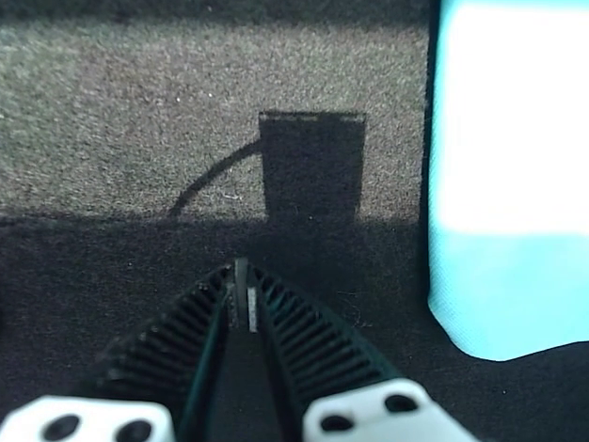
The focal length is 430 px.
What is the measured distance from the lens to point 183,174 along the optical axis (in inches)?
6.26

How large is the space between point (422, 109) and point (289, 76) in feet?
0.164

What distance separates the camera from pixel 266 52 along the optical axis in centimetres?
14.0

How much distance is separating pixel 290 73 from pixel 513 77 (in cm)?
7.4

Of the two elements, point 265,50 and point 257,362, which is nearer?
point 265,50

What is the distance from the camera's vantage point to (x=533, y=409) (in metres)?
0.252

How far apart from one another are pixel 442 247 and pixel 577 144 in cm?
6.1

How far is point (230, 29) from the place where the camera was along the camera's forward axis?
136 mm

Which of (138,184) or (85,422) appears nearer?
(85,422)

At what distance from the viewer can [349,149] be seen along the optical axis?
0.160 m

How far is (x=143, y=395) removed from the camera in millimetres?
80

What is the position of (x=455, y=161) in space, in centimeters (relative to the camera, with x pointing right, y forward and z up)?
(6.0, 16.1, 2.2)

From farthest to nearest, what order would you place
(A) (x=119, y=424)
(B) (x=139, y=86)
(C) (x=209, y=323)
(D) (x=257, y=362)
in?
(D) (x=257, y=362)
(B) (x=139, y=86)
(C) (x=209, y=323)
(A) (x=119, y=424)

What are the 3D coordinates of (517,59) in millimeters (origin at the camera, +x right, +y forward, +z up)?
(72, 141, 53)

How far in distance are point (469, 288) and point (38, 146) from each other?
0.595 ft

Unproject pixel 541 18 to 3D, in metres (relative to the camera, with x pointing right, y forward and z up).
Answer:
(0.077, 0.134, 0.063)

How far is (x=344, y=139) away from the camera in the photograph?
158 millimetres

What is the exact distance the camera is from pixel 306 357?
0.305 feet

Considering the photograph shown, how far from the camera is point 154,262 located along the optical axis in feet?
0.585

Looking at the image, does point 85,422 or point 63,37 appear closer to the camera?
point 85,422

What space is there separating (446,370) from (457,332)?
1.39 inches

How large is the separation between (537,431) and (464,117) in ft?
0.698

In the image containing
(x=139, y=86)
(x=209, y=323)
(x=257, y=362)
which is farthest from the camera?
(x=257, y=362)
